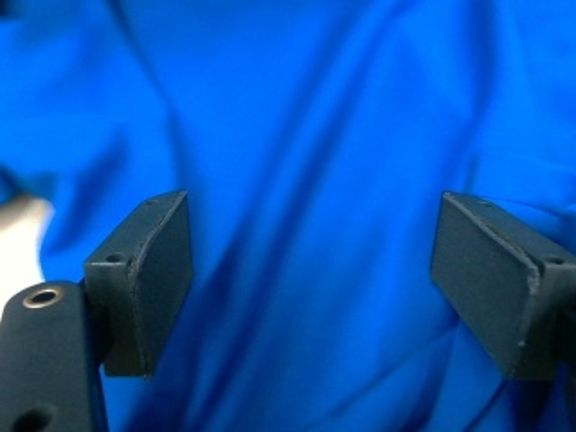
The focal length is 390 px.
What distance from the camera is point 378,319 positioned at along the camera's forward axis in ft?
0.343

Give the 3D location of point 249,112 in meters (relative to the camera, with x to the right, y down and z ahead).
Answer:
(-0.013, -0.034, 0.129)

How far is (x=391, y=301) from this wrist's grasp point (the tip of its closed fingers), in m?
0.027

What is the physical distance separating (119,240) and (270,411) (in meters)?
0.060

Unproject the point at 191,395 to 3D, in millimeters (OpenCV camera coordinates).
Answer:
(-25, 47, 102)

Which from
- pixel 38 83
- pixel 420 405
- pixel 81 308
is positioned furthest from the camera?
pixel 38 83

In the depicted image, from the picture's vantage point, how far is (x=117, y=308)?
0.234ft

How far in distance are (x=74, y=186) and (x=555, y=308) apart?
0.399 ft

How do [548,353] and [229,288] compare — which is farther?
[229,288]

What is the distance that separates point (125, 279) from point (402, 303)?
7.1 cm

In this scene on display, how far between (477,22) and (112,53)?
0.417 ft

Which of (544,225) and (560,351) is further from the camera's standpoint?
(544,225)

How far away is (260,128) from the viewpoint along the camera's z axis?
126mm

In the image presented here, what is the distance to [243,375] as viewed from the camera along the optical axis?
0.103 m

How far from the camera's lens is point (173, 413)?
10.1 cm

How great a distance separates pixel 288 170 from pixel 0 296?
0.098 metres

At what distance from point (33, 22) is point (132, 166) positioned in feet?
0.220

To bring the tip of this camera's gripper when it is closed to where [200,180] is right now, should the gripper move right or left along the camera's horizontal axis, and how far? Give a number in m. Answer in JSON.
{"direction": "left", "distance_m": 0.036}

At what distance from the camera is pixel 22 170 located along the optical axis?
112 mm

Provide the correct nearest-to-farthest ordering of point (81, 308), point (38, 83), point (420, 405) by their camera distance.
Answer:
point (81, 308)
point (420, 405)
point (38, 83)

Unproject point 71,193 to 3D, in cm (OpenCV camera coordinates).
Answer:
(-6.4, -0.7, 11.3)

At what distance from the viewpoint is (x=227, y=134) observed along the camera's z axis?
0.418 feet

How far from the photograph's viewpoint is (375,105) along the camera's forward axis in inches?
4.83

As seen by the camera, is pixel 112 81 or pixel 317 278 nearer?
pixel 317 278

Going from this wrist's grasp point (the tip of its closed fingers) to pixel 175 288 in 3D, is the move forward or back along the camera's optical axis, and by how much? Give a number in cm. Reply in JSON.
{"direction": "back", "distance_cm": 2.4}

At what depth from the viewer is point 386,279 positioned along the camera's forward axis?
0.107 meters

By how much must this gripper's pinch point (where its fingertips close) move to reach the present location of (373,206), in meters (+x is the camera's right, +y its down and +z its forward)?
(0.017, -0.009, 0.001)
